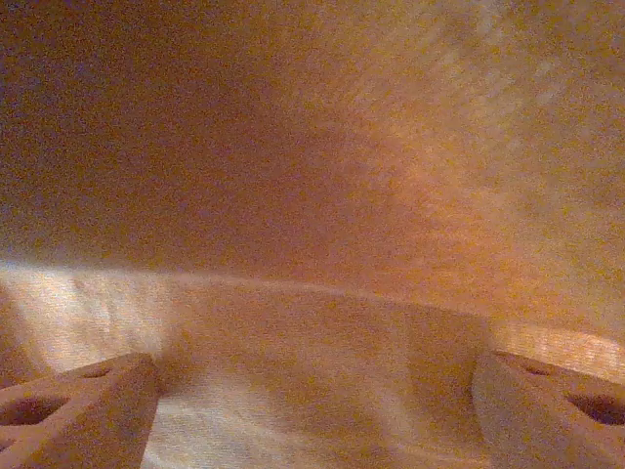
Query: I want to know how far the surface at (403, 146) is from the camera. Report lengths in centimetres. Answer in JSON.
Result: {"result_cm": 8.2}
Query: What's the camera depth reading for the surface at (208, 161) in centimetres? Answer in JSON.
Result: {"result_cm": 8.4}
Query: What's the distance to the surface at (514, 95) from the camera position in centimetres? Answer in JSON.
Result: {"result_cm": 8.0}
Query: Tell me how far into the scene the surface at (591, 18) sits, measured from the camera. Report lengths in centimetres. Answer in JSON.
Result: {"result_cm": 7.7}
Query: I want to know how far the surface at (428, 118) is from the camera. Report lengths in centimetres. Answer in JSON.
Result: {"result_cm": 8.1}
